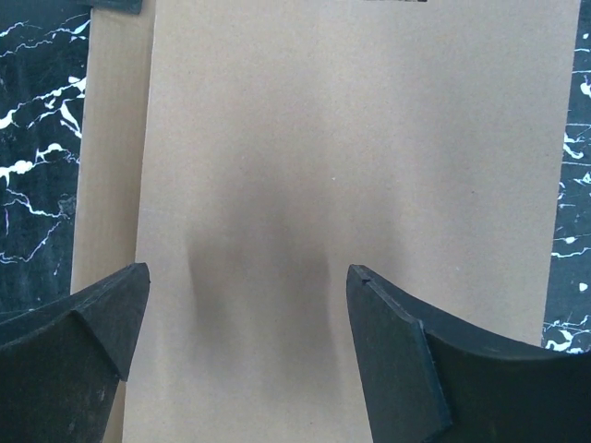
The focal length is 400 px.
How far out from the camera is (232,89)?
17.7cm

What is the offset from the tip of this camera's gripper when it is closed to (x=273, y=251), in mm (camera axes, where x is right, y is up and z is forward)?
(9, 6, 28)

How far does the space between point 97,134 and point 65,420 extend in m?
0.143

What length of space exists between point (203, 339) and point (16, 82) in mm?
215

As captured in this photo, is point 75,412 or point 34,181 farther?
point 34,181

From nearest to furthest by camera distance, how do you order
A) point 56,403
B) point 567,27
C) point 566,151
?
point 56,403, point 567,27, point 566,151

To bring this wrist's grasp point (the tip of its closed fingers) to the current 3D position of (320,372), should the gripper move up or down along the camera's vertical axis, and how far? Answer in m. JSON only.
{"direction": "down", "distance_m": 0.047}

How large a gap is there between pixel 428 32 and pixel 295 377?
15.8 cm

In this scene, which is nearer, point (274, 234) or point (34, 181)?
point (274, 234)

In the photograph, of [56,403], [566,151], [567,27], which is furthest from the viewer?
[566,151]

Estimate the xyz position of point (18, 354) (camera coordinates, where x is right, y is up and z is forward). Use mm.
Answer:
(-49, -24, 67)

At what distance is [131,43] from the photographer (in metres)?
0.184

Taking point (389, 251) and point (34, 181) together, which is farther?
point (34, 181)

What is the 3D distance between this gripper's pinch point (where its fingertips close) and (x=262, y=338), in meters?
0.044

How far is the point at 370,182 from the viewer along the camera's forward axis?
0.174m

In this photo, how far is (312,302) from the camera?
176 mm

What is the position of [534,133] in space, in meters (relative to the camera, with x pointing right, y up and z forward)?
(0.097, 0.036, 0.170)

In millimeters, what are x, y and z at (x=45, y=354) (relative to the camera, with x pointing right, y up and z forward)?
(-50, -27, 75)

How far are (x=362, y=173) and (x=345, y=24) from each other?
65 mm

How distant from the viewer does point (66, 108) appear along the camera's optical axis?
0.247 metres

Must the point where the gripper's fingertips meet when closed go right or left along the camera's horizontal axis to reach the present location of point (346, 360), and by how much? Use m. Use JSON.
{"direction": "right", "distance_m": 0.041}

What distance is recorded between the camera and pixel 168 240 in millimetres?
179

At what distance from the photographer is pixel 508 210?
0.567 ft

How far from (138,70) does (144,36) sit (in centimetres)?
1.7

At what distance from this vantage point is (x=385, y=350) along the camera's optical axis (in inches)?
4.13

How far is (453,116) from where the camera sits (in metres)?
0.173
